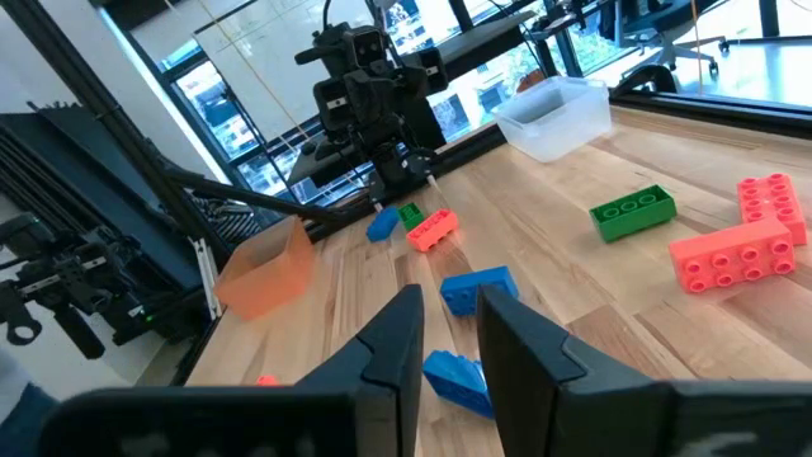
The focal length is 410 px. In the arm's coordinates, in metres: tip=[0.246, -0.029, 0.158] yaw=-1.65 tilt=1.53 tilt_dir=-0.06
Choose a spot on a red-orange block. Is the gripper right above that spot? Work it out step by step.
Red-orange block: pixel (745, 253)
Where the gripper would land: below the picture
Error right in the picture ≈ 0.156 m
Error up in the picture ≈ 0.143 m
Picture right, in the arm's axes = (cos(yaw), sin(yaw)) = (cos(-1.65), sin(-1.65)) = (-0.079, -0.997)
Picture up, in the arm's axes = (-sin(yaw), cos(yaw)) = (0.997, -0.079)
Move = error right · picture right + error up · picture up = 0.156 · (-0.079, -0.997) + 0.143 · (0.997, -0.079) = (0.130, -0.167) m
New position = tip + move = (0.246, -0.029) + (0.130, -0.167) = (0.376, -0.196) m
Length of the move = √(0.130² + (-0.167)²) = 0.212 m
Lined up (within 0.02 m)? 0.212 ≥ 0.02, so no
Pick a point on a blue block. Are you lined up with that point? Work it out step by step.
Blue block: pixel (454, 376)
Where the gripper would land: below the picture
Error right in the picture ≈ -0.049 m
Error up in the picture ≈ 0.129 m
Picture right, in the arm's axes = (cos(yaw), sin(yaw)) = (cos(-1.65), sin(-1.65)) = (-0.079, -0.997)
Picture up, in the arm's axes = (-sin(yaw), cos(yaw)) = (0.997, -0.079)
Move = error right · picture right + error up · picture up = -0.049 · (-0.079, -0.997) + 0.129 · (0.997, -0.079) = (0.132, 0.039) m
New position = tip + move = (0.246, -0.029) + (0.132, 0.039) = (0.378, 0.010) m
Length of the move = √(0.132² + 0.039²) = 0.138 m
Lined up (within 0.02 m)? 0.138 ≥ 0.02, so no
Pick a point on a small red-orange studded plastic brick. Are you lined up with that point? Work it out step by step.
Small red-orange studded plastic brick: pixel (440, 222)
Where the gripper would land: below the picture
Error right in the picture ≈ -0.043 m
Error up in the picture ≈ 0.399 m
Picture right, in the arm's axes = (cos(yaw), sin(yaw)) = (cos(-1.65), sin(-1.65)) = (-0.079, -0.997)
Picture up, in the arm's axes = (-sin(yaw), cos(yaw)) = (0.997, -0.079)
Move = error right · picture right + error up · picture up = -0.043 · (-0.079, -0.997) + 0.399 · (0.997, -0.079) = (0.401, 0.011) m
New position = tip + move = (0.246, -0.029) + (0.401, 0.011) = (0.647, -0.018) m
Length of the move = √(0.401² + 0.011²) = 0.401 m
Lined up (within 0.02 m)? 0.401 ≥ 0.02, so no
